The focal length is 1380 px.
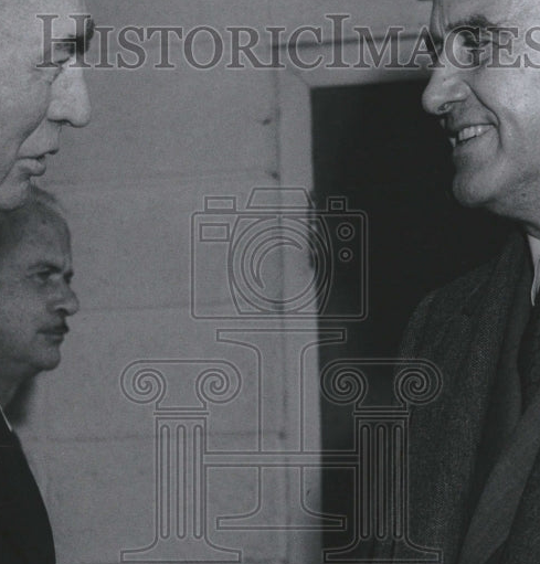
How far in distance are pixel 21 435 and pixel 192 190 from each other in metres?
0.31

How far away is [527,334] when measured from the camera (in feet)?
4.72

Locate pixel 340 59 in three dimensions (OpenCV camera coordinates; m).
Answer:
(0.07, -0.23, 1.47)

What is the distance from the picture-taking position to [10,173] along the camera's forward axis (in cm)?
143

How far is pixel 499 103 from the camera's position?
1425 millimetres

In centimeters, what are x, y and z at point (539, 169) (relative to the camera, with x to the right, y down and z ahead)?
(27, -11, 142)

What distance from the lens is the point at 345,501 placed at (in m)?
1.41

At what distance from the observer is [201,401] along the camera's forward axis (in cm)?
142

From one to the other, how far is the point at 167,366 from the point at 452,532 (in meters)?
0.34

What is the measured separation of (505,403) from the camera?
143 centimetres

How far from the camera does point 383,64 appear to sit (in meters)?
1.47

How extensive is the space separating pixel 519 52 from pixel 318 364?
1.23ft

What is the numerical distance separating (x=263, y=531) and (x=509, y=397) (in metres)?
0.29

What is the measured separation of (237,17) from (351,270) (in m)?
0.29

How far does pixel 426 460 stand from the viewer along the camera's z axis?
4.65 feet

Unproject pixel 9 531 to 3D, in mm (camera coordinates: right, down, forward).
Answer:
(-261, 250, 1368)

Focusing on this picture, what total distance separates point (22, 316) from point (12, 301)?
0.7 inches

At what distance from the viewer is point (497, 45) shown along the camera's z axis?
143 centimetres
